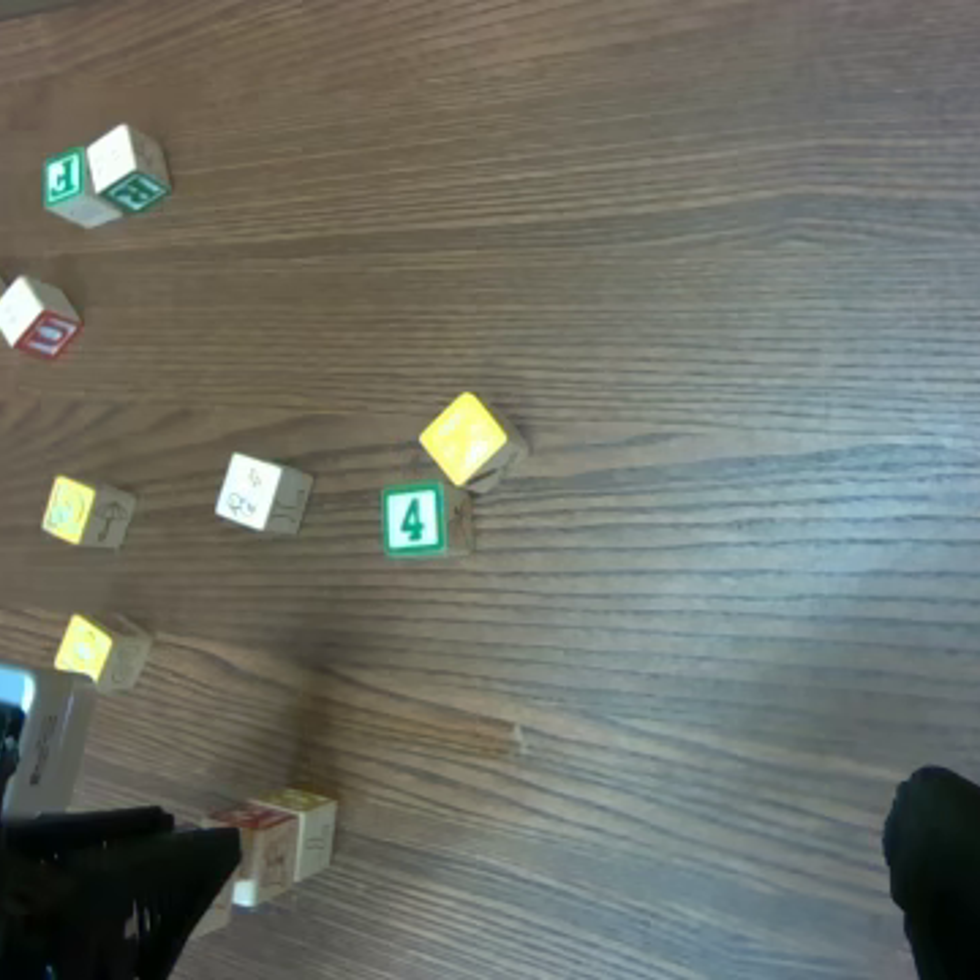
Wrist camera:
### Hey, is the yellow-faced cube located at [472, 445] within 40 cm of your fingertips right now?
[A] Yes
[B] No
[A]

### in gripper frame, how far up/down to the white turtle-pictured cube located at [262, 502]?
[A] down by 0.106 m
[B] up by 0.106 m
[A]

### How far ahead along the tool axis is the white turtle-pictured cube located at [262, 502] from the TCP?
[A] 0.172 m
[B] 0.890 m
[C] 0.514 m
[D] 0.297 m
[D]

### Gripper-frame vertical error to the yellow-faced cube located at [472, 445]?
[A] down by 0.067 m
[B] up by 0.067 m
[A]

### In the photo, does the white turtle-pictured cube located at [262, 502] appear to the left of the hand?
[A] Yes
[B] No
[A]

